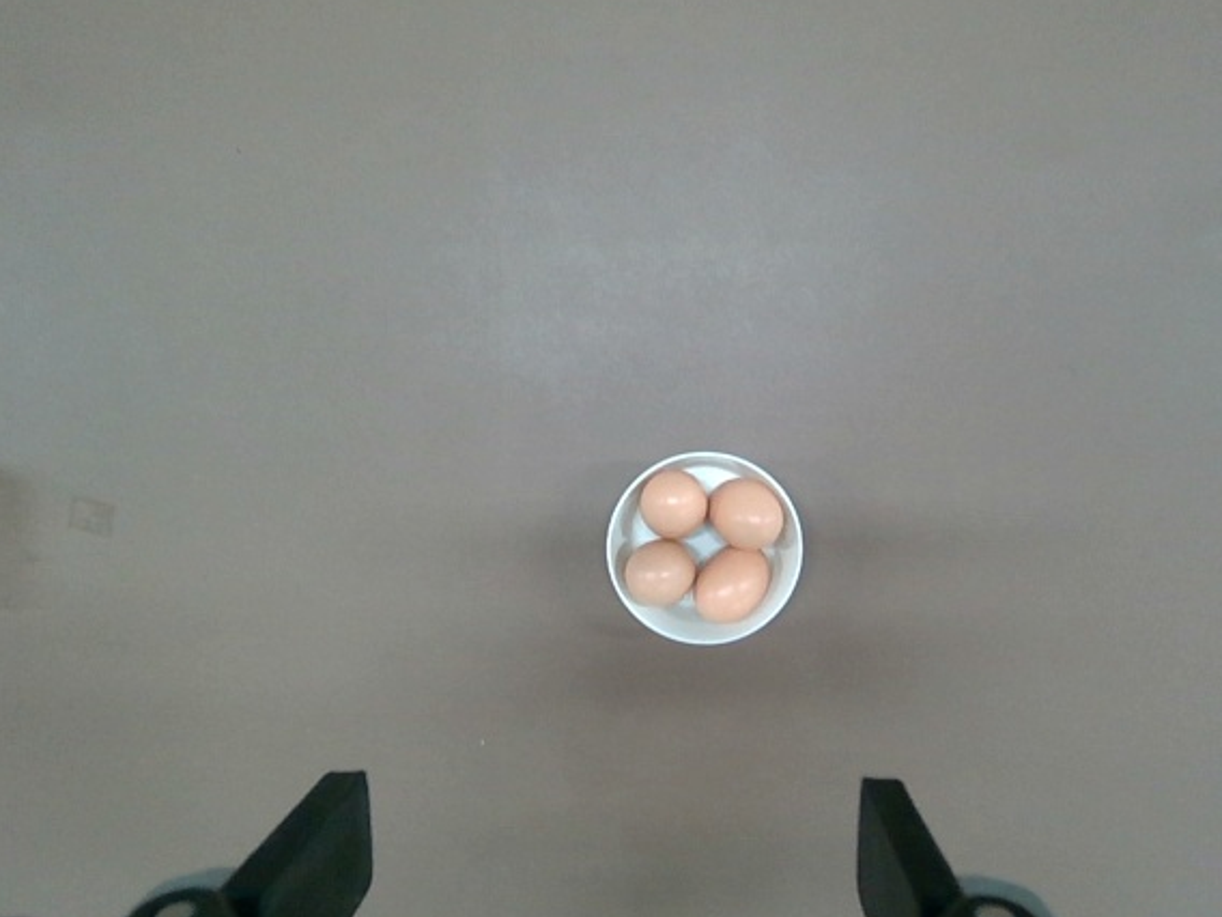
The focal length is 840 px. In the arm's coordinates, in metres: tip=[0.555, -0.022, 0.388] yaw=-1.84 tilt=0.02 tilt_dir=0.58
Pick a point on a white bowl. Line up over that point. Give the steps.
White bowl: at (704, 547)
Spot straight below the gripper: (664, 534)
Error right in the picture: about 0.025 m
Error up in the picture: about -0.013 m
Picture right, in the arm's axes = (cos(yaw), sin(yaw)) = (cos(-1.84), sin(-1.84)) = (-0.266, -0.964)
Picture up, in the arm's axes = (-sin(yaw), cos(yaw)) = (0.964, -0.266)
Move = error right * picture right + error up * picture up = 0.025 * (-0.266, -0.964) + (-0.013) * (0.964, -0.266) = (-0.019, -0.021) m
Goal = tip + move = (0.555, -0.022) + (-0.019, -0.021) = (0.536, -0.043) m
Distance to move = sqrt((-0.019)^2 + (-0.021)^2) = 0.028 m
Lined up to begin with (within 0.02 m)? 0.028 >= 0.02, so no
